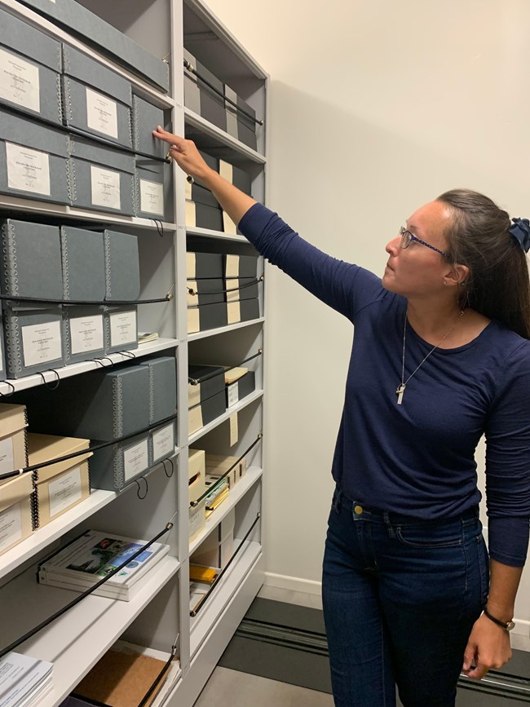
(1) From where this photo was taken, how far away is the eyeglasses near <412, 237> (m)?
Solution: 1.45 metres
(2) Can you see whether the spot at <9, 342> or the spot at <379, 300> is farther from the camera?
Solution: The spot at <379, 300>
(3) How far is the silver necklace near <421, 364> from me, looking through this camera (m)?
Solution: 1.46 metres
